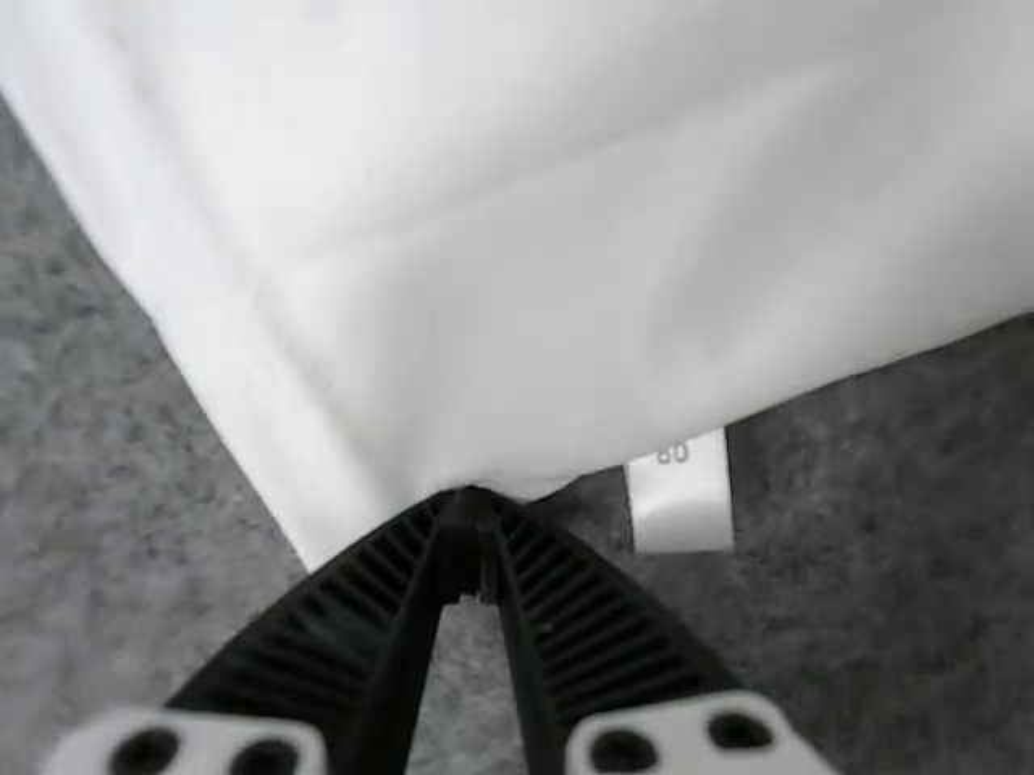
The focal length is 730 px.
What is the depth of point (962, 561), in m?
0.12
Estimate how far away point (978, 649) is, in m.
0.13
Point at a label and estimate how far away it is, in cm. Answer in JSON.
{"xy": [677, 485], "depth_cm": 11.9}
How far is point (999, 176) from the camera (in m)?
0.10
